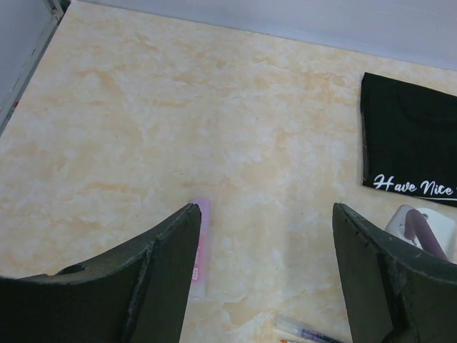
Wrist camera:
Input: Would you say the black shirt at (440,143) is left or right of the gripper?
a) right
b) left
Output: a) right
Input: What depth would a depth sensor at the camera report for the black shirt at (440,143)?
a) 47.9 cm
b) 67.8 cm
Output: a) 47.9 cm
